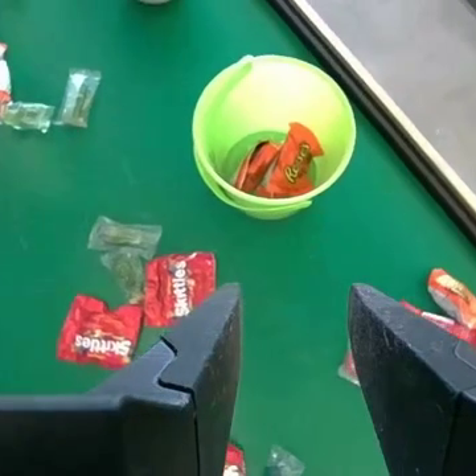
(1) How much more must the gripper move forward for its fingers to be level with the red wrapper at pixel (101,331)? Round it.
Solution: 28 cm
(2) How much more must the gripper move forward for its fingers to be level with the lime basket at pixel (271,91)? Round it.
Solution: 37 cm
(3) Relative to my gripper, is the red wrapper at pixel (101,331) on the left or the right?
Solution: Left
(4) How much should the hand move in the plane at right angles to the fingers to point right at the lime basket? Round it.
Solution: Left: 0 cm, then up: 4 cm
(5) State the up/down offset of the red wrapper at pixel (101,331) from the gripper's pointing line in the end effector's frame. Round it.
Solution: Down: 19 cm
